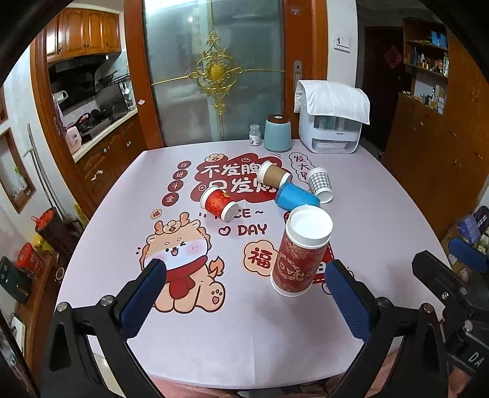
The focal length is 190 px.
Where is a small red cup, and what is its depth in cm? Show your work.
Position in the image: (214, 200)
Edges: (202, 193), (237, 213)
Size in pixels = √((237 − 202)² + (213 − 193)²) = 40 px
True size ≈ 9.9 cm
Distance from the camera = focal length × true size ÷ size in pixels = 190 × 9.9 ÷ 40 = 47.0 cm
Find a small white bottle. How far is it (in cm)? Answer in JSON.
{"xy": [255, 136], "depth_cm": 76.5}
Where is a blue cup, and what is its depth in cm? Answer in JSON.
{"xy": [291, 197], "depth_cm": 46.0}
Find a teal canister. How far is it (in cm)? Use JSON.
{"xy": [277, 140], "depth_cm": 71.1}
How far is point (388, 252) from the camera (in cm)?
37.1
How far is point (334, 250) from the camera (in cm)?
39.7
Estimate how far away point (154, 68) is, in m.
0.609
